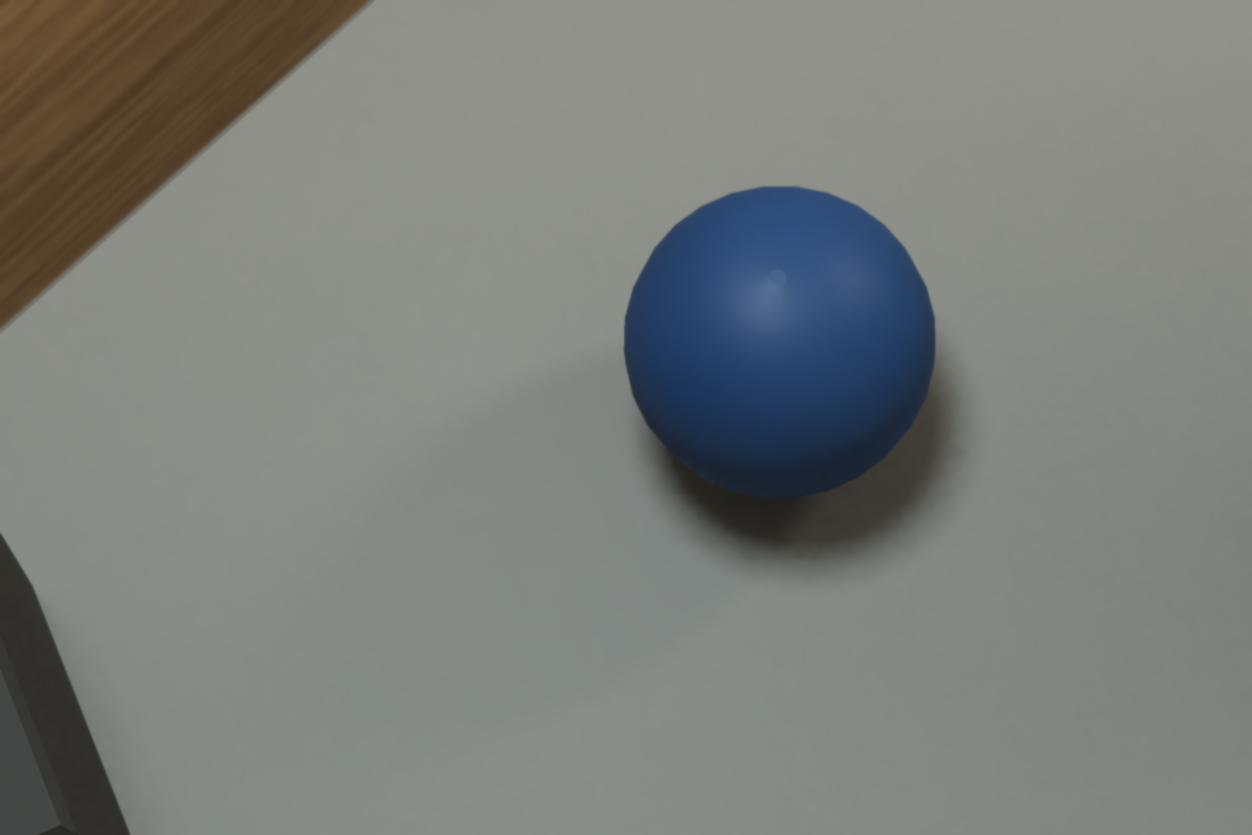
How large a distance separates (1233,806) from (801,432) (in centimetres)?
12.3

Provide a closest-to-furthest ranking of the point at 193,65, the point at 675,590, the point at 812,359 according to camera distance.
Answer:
the point at 812,359 < the point at 675,590 < the point at 193,65

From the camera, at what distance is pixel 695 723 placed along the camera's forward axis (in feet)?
2.55

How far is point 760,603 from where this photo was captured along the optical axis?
0.79 meters

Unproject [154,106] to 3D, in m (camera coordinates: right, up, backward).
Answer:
(-0.176, 0.116, -1.348)

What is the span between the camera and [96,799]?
717 mm

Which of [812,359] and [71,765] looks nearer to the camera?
[71,765]

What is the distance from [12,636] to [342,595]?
0.13 m

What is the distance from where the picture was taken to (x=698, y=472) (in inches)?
30.24

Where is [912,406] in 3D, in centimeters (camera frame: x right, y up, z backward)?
(6.0, 0.2, -76.1)

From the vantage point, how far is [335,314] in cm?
81.8

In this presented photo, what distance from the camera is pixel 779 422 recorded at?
0.75 m

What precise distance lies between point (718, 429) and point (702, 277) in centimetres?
3.2

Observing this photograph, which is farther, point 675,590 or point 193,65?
point 193,65

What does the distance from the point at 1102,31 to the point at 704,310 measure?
0.15 meters

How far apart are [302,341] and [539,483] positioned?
64 millimetres

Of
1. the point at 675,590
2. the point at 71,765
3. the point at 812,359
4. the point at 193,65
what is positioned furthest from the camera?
the point at 193,65

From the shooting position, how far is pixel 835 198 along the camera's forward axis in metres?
0.77

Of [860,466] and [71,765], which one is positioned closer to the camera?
[71,765]

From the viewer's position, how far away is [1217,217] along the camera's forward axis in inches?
32.15

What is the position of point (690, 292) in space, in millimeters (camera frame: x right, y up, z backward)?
(13, 26, -749)

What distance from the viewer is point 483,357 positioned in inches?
31.99

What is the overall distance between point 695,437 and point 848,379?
3.5 cm
